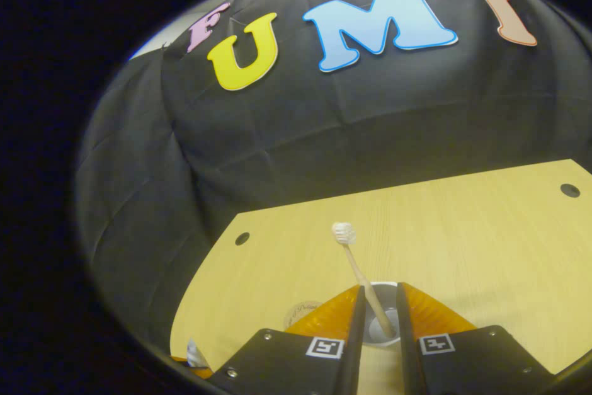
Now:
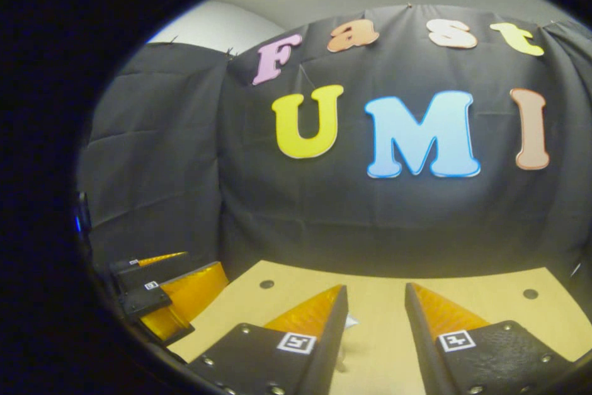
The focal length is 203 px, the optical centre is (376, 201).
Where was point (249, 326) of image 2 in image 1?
on the gripper
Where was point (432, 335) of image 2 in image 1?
on the gripper
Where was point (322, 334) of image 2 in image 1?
on the gripper
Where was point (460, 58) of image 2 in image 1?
out of view
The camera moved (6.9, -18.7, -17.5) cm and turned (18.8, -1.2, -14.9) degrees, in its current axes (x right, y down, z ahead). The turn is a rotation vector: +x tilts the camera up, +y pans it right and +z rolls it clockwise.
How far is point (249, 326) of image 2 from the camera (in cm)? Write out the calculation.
Same point in image 1: it moves with the camera, so can't triangulate
Depth: about 6.4 cm
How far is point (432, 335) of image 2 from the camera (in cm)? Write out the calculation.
Same point in image 1: it moves with the camera, so can't triangulate
Depth: about 7.3 cm
